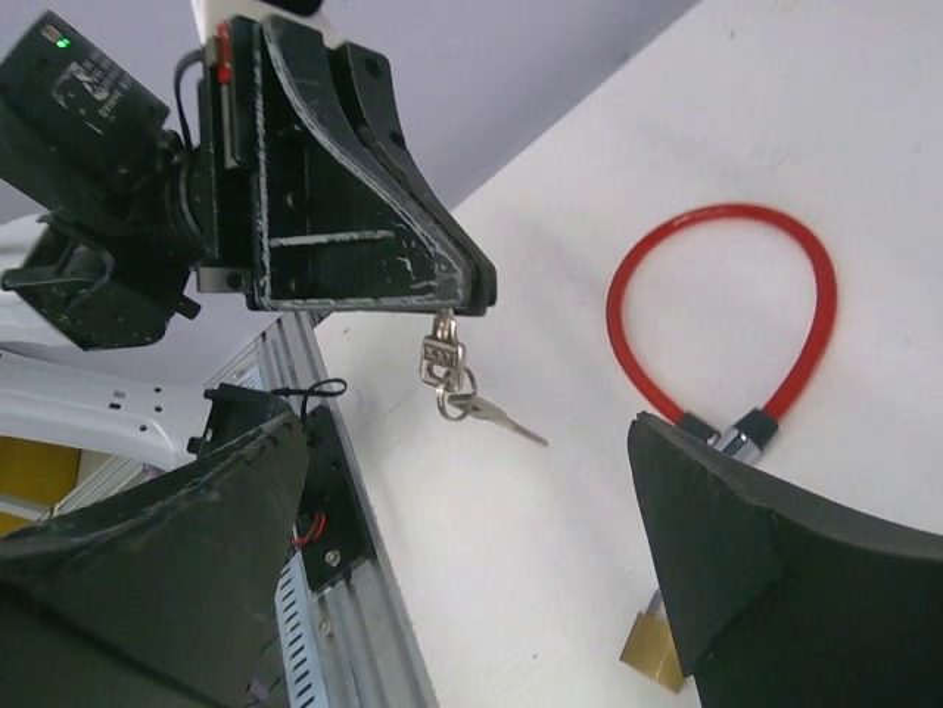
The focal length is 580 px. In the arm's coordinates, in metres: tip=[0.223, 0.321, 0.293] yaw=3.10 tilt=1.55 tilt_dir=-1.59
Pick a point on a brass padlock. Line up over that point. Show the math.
Brass padlock: pixel (650, 652)
Spot straight below the gripper: (708, 633)
Error right in the image ≈ -0.033 m
Error up in the image ≈ -0.009 m
Image right, in the arm's axes = (cos(yaw), sin(yaw)) = (cos(3.10), sin(3.10)) = (-0.999, 0.042)
Image up, in the arm's axes = (-sin(yaw), cos(yaw)) = (-0.042, -0.999)
Move = error right × image right + error up × image up = -0.033 × (-0.999, 0.042) + (-0.009) × (-0.042, -0.999) = (0.033, 0.008) m
Goal = tip + move = (0.223, 0.321) + (0.033, 0.008) = (0.256, 0.329) m
Length of the move = √(0.033² + 0.008²) = 0.034 m
Lined up before moving (within 0.02 m)? 0.034 ≥ 0.02, so no
